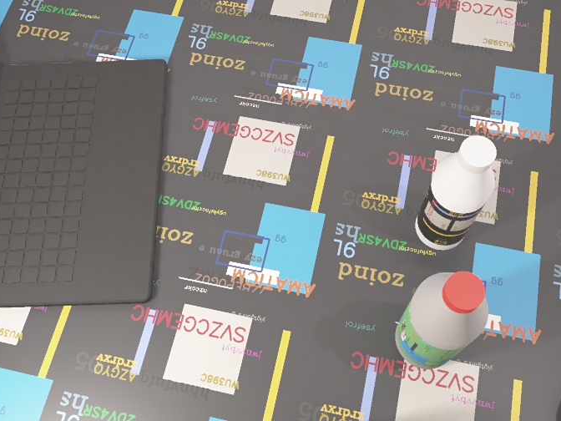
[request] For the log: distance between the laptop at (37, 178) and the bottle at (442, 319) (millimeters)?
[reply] About 485 mm.
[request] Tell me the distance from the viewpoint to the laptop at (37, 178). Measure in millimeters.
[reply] The camera is 714 mm from the laptop at (37, 178).
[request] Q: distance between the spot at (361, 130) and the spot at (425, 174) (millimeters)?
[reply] Approximately 92 mm.
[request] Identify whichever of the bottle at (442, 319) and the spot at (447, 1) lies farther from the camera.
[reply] The spot at (447, 1) lies farther out.
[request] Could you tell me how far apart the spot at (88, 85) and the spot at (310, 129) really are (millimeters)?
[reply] It's about 280 mm.
